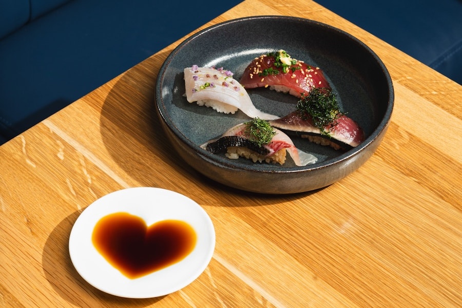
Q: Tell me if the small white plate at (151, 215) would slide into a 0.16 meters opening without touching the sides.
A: yes
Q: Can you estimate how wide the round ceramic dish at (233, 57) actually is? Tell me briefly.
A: In reality, the round ceramic dish at (233, 57) is 0.190 meters wide.
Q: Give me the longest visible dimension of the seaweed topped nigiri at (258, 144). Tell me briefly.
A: From one end to the other, the seaweed topped nigiri at (258, 144) is roughly 0.085 meters.
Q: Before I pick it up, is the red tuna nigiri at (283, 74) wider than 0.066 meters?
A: no
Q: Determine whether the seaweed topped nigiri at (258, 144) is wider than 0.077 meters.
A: no
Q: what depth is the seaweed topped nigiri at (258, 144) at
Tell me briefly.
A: Measured from the camera, the seaweed topped nigiri at (258, 144) is 0.563 meters away.
